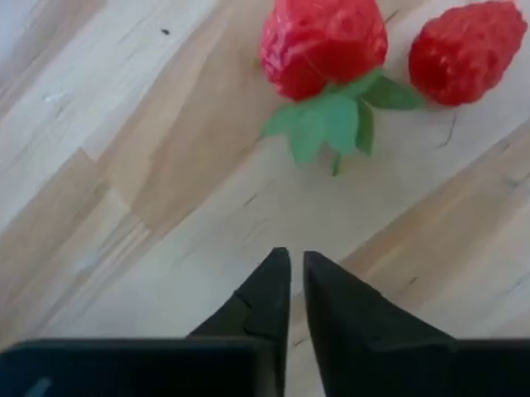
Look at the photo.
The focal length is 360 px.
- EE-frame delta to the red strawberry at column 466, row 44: Right by 3.8cm, up by 6.2cm, back by 0.5cm.
